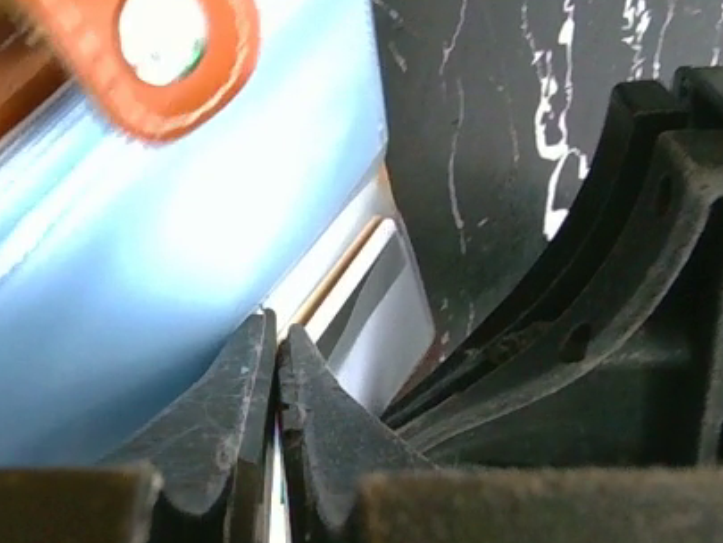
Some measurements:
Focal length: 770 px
At what distance from the camera does the surface at (204, 181) appear? 110 millimetres
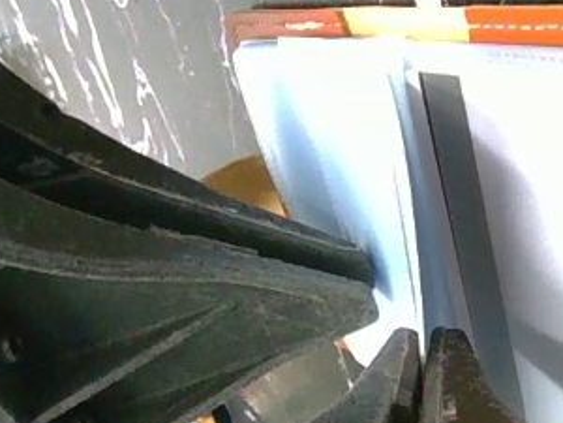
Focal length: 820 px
At what distance from the camera does the surface at (179, 307) appear? 182 millimetres
